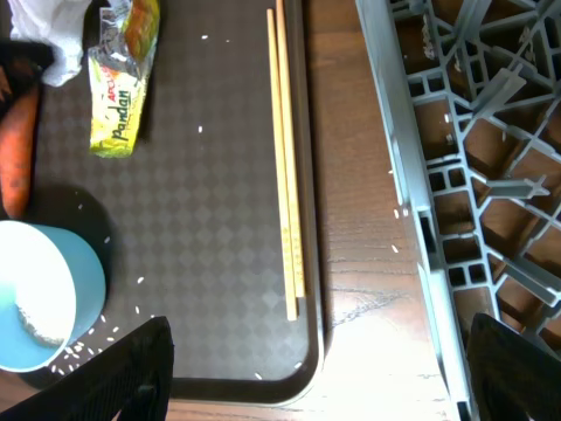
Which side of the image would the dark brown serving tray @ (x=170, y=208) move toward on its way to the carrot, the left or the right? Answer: left
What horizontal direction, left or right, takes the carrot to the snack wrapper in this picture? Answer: right
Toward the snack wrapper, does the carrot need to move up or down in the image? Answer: up
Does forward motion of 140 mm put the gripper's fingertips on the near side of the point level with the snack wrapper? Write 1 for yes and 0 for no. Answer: 1
